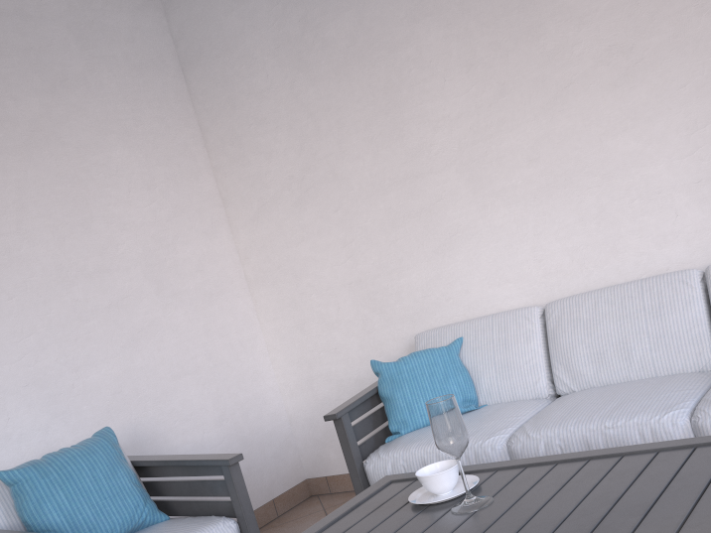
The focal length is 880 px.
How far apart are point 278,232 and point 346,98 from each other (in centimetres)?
83

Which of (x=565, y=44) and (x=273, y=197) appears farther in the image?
(x=273, y=197)

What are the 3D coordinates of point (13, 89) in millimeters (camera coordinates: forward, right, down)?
(3992, -1540, -796)

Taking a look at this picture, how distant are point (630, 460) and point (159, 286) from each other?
275cm

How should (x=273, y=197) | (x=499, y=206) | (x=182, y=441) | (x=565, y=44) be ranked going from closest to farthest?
(x=565, y=44), (x=499, y=206), (x=182, y=441), (x=273, y=197)

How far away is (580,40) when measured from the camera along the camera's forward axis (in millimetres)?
3574

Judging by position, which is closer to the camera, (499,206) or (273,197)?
(499,206)

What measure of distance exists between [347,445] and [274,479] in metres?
1.22

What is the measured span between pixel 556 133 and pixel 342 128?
43.7 inches

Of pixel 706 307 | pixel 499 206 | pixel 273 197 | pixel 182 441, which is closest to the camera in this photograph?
pixel 706 307

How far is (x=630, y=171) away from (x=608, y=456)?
1597 mm

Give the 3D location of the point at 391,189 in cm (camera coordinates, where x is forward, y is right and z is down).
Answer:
(421, 17, -37)

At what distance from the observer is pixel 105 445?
3436 millimetres

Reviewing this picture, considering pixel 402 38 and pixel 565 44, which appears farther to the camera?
pixel 402 38

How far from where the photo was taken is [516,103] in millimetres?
3777

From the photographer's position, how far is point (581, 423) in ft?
9.90

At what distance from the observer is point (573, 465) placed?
7.62 feet

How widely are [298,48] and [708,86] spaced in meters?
1.98

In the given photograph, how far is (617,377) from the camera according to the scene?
339 centimetres

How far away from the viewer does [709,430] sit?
2.73 m

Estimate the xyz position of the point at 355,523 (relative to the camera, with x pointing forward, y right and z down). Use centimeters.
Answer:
(241, 0, 70)

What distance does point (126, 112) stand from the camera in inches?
176

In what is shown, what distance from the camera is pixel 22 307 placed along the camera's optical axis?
148 inches
